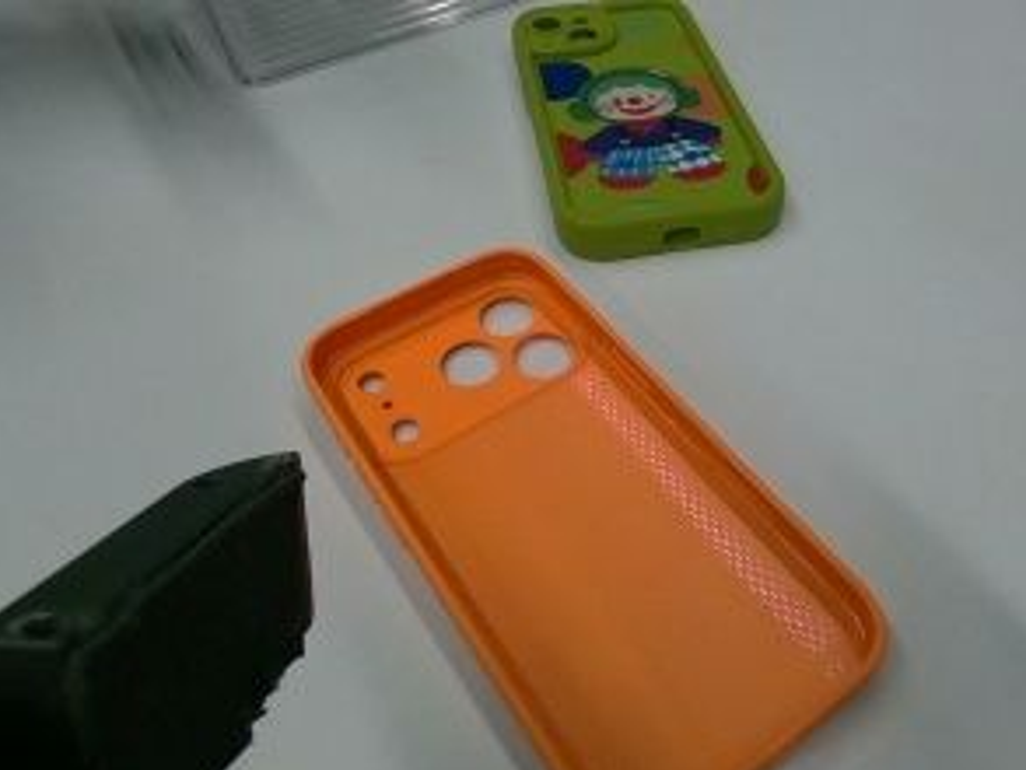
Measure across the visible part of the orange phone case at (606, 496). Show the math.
Physical span ≈ 7.7 cm
Endpoints: (455, 626), (695, 421)
Span in the image = √((695 - 455)² + (626 - 421)²) = 316 px
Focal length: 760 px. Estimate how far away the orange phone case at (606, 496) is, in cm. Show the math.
Distance = focal length · physical span / span in the image = 760 · 7.7 / 316 = 18.5 cm
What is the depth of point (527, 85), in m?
0.29
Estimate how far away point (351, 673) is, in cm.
16.5
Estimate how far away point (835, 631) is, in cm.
16.5
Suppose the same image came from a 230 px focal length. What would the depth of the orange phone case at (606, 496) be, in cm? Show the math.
Distance = focal length · physical span / span in the image = 230 · 7.7 / 316 = 5.6 cm
